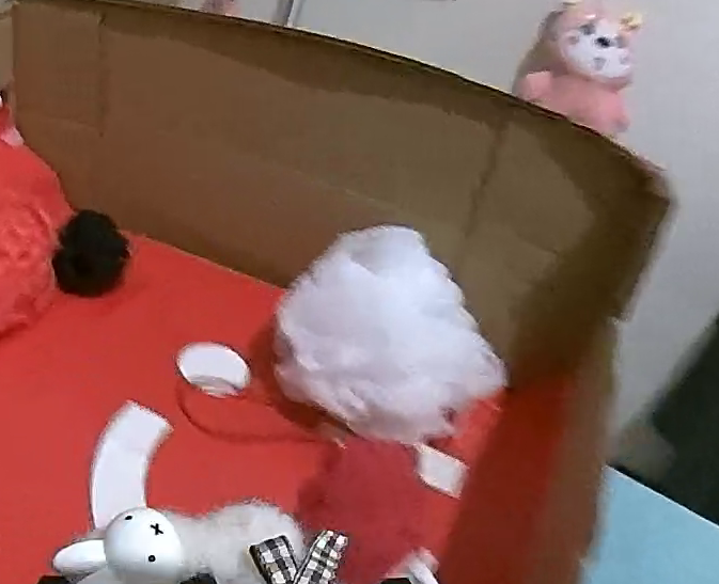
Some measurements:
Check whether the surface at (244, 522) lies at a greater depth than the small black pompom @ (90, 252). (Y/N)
N
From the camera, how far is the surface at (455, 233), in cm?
Approx. 31 centimeters
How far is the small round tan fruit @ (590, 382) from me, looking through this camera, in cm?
I don't see any small round tan fruit in this image.
